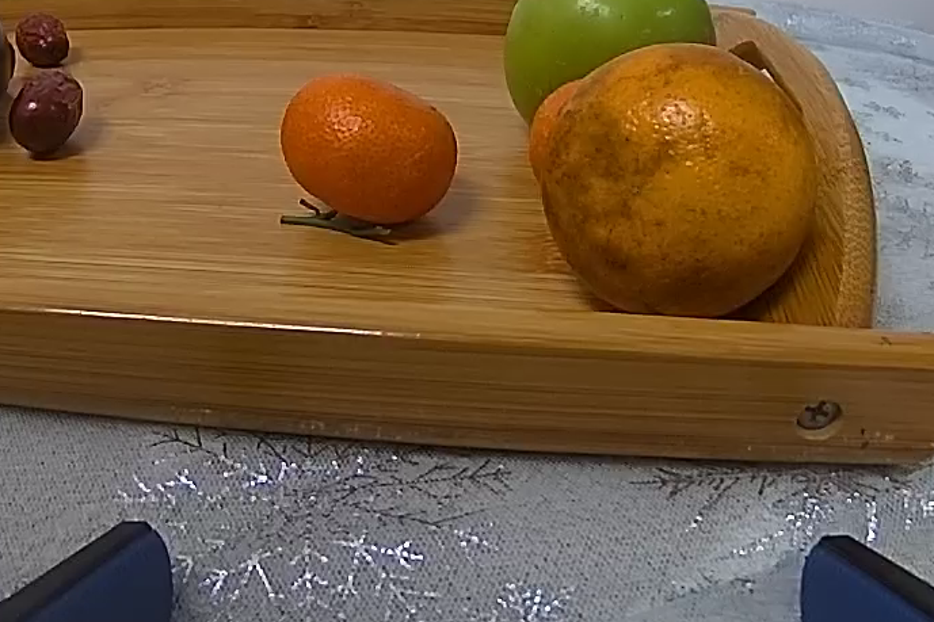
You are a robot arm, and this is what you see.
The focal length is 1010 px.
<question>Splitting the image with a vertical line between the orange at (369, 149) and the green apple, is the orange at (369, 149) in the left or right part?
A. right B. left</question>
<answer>B.</answer>
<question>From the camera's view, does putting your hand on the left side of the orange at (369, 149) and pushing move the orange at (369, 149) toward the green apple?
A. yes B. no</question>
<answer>A.</answer>
